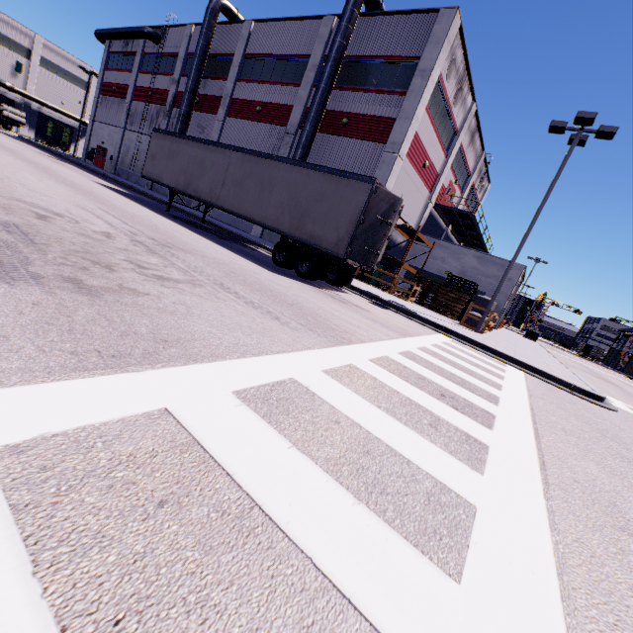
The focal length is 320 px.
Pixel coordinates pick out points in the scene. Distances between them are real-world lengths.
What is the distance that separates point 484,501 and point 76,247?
589 cm

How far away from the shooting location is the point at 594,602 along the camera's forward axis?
6.20ft

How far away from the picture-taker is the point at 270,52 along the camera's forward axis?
2348cm

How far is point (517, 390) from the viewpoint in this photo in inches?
284

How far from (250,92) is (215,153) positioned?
13.5 m

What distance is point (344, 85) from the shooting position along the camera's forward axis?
20.1 metres

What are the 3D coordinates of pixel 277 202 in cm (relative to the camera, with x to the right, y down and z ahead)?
(-156, -457, 1266)

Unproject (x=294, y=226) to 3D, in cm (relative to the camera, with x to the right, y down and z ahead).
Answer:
(-85, -343, 1212)

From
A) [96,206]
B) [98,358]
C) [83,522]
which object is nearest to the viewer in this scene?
[83,522]

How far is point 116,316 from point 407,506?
2.99m

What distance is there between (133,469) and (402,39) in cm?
2425

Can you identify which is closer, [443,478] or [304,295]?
[443,478]

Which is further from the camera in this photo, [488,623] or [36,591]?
[488,623]

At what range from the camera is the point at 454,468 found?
109 inches

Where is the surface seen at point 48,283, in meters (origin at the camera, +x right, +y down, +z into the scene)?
(-2.70, -0.33, 3.19)

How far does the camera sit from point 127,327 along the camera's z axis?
293 centimetres

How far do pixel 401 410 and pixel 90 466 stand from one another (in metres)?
2.87

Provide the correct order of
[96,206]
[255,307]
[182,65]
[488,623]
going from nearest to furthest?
[488,623] < [255,307] < [96,206] < [182,65]

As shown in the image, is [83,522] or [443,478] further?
[443,478]

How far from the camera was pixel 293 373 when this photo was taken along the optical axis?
11.1 ft

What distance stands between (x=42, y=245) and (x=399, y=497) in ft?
16.9

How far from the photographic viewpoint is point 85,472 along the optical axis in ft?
4.77

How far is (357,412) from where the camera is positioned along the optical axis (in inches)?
121
